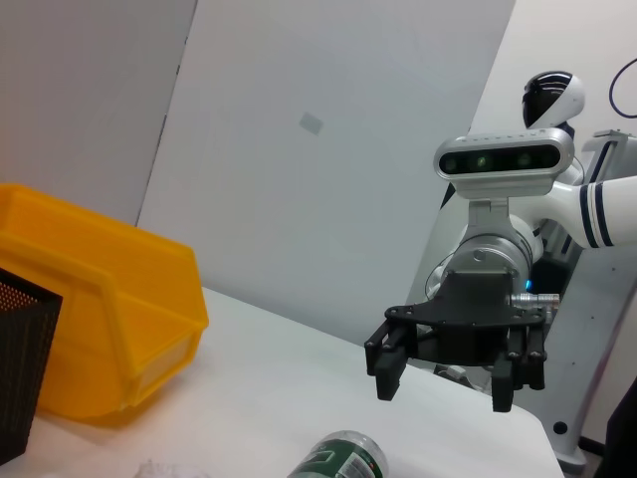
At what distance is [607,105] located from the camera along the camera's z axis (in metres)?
2.419

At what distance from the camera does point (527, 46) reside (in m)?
2.413

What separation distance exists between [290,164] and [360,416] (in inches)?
14.44

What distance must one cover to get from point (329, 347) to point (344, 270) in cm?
11.6

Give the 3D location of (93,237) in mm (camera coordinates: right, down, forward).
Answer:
(-197, -4, 550)

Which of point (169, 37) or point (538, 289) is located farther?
point (538, 289)

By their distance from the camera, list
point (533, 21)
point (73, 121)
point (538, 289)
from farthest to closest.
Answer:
point (533, 21) > point (538, 289) > point (73, 121)

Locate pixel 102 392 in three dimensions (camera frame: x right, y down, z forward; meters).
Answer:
(-0.150, 0.108, 0.436)

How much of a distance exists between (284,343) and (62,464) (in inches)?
14.54

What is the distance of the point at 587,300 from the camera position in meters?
1.942

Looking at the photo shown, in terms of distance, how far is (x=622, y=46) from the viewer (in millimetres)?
2366

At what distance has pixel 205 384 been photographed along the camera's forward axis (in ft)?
1.886

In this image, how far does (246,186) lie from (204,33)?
0.695 feet

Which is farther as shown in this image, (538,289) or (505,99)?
(505,99)

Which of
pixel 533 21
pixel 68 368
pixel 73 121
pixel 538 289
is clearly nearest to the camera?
pixel 68 368

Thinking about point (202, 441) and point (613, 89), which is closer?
point (202, 441)

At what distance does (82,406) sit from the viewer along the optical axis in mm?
444

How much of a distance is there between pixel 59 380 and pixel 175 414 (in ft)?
0.339

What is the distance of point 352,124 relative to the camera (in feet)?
2.676

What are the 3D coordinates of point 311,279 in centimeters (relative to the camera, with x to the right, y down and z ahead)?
(-0.1, 5.3, 85.5)

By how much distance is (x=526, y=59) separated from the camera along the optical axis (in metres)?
2.422

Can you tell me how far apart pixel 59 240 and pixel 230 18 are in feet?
1.358

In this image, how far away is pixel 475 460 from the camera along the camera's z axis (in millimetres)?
602
